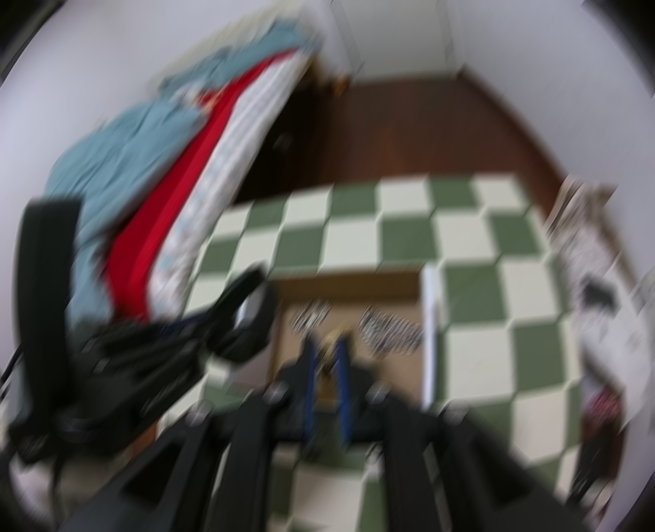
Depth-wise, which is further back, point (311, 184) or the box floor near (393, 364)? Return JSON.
{"value": "point (311, 184)"}
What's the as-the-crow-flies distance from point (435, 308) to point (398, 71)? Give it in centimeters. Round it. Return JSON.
{"value_cm": 222}
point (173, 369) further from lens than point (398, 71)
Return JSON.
{"value": false}
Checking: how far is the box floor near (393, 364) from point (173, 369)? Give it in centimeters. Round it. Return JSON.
{"value_cm": 21}
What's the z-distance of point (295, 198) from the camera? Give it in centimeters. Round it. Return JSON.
{"value_cm": 41}
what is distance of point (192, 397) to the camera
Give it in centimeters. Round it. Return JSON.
{"value_cm": 30}
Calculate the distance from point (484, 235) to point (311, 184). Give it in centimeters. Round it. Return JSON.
{"value_cm": 96}
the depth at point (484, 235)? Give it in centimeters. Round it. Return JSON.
{"value_cm": 28}
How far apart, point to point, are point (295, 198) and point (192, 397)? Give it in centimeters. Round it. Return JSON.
{"value_cm": 36}
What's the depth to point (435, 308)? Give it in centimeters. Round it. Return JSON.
{"value_cm": 26}
